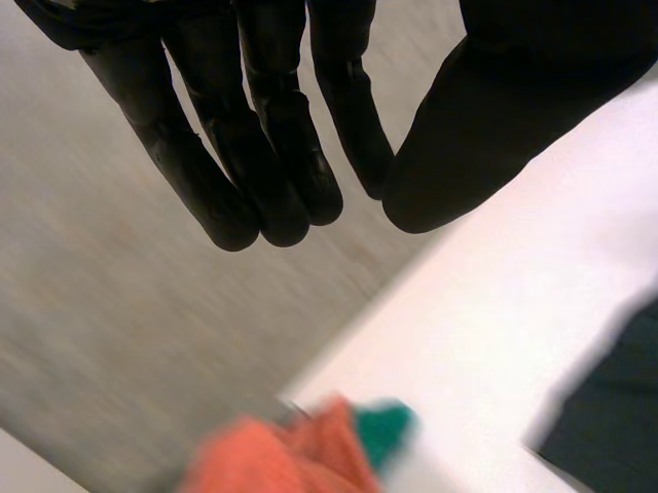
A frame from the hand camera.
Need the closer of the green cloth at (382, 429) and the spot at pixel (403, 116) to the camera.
Should be the green cloth at (382, 429).
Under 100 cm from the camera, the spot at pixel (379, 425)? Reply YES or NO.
YES
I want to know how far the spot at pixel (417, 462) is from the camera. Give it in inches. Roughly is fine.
Looks like 20 in.
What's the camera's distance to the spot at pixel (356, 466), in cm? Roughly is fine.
Its depth is about 52 cm.
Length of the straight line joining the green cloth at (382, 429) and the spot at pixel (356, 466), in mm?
Roughly 61 mm in a straight line.
